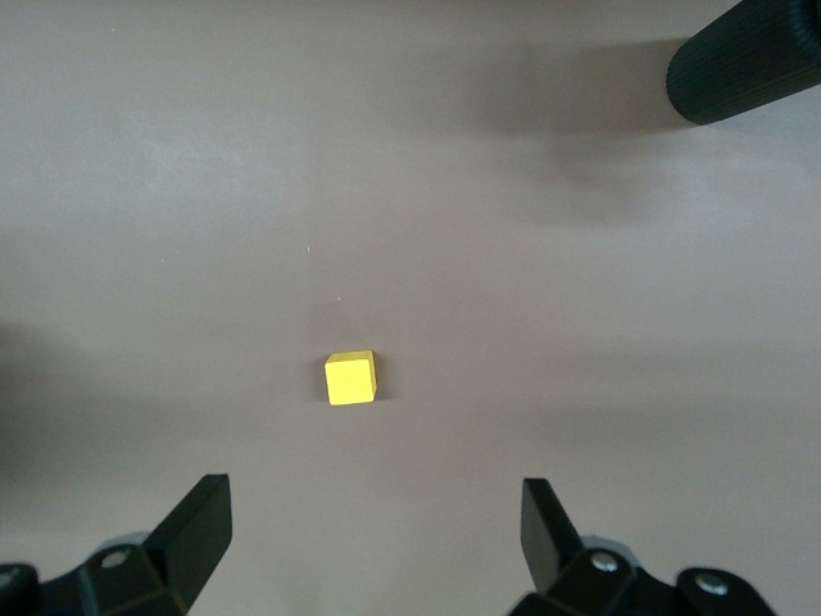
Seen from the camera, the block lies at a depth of 54.5 cm.
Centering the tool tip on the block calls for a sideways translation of 5.6 cm left.
